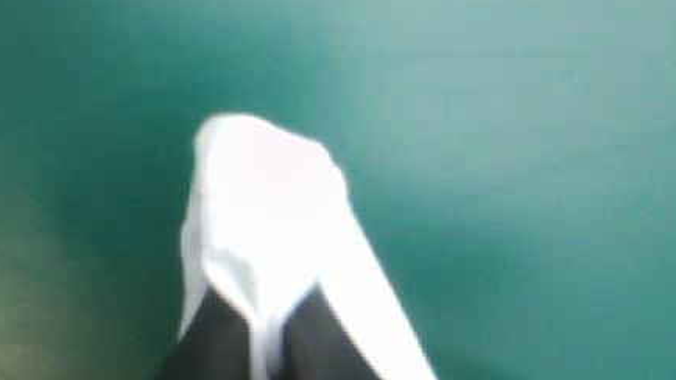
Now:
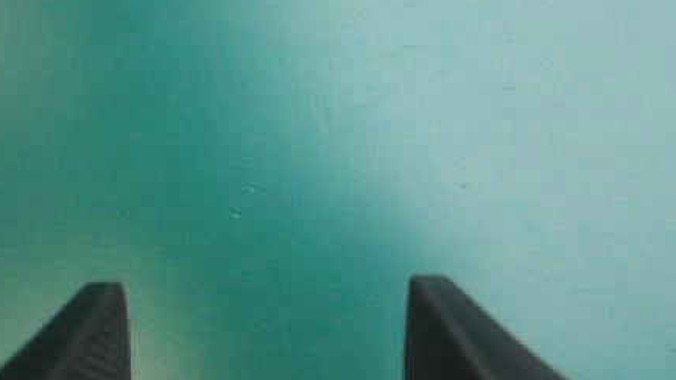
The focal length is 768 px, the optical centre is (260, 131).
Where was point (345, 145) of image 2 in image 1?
out of view
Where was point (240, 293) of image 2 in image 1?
out of view
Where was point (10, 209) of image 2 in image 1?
out of view
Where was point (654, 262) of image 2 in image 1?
out of view
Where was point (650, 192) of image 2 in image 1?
out of view
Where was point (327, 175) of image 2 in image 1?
out of view
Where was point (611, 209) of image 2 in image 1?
out of view
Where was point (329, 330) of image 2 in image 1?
out of view
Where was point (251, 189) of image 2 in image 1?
out of view
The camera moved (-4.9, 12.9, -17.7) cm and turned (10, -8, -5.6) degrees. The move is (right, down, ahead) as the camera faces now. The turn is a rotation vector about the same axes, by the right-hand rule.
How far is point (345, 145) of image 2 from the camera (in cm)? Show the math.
In image 1: out of view, so can't triangulate
Depth: about 33.3 cm
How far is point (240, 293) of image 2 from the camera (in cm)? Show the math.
In image 1: out of view, so can't triangulate
Depth: about 33.0 cm
